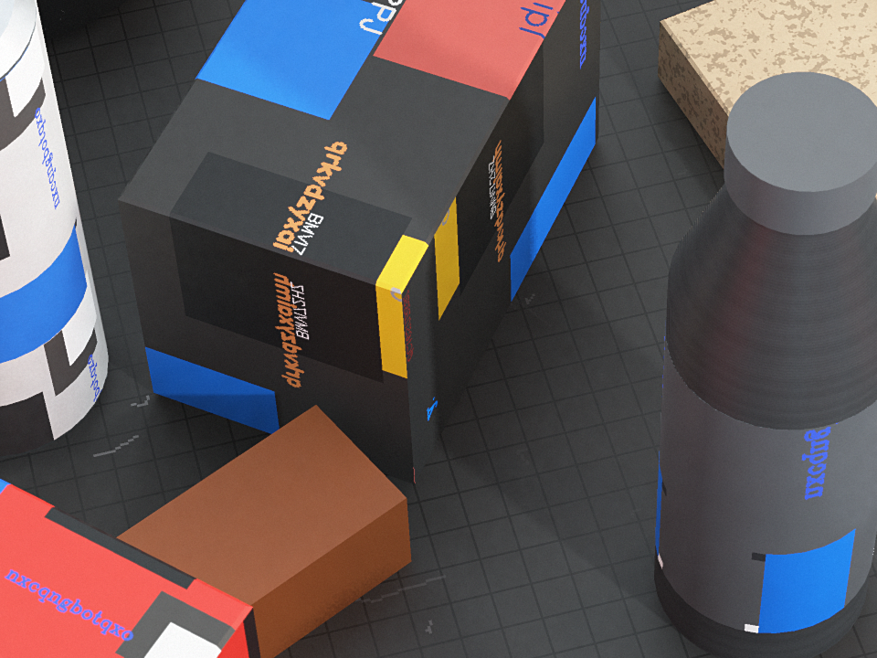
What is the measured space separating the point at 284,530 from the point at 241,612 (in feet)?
0.58

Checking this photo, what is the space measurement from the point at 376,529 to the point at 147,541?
5.2 centimetres

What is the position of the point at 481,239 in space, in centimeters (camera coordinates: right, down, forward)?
(1.0, -2.1, 69.8)

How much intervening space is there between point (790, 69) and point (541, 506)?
135 millimetres

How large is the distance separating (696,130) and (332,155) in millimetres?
135

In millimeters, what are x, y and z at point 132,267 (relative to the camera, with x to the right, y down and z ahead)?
(-71, -14, 688)

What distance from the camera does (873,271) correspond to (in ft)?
1.91

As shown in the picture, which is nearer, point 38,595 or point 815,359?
point 38,595

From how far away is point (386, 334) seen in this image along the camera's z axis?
66.5cm

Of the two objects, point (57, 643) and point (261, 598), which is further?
point (261, 598)

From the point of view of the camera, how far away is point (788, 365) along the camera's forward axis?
1.926 ft

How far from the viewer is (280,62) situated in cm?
69.1

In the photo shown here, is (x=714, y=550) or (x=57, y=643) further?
(x=714, y=550)

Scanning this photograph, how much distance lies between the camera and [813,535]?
0.64 m

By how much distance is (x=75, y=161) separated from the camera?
0.78 m

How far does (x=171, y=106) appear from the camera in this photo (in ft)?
2.58

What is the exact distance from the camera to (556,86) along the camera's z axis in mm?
717
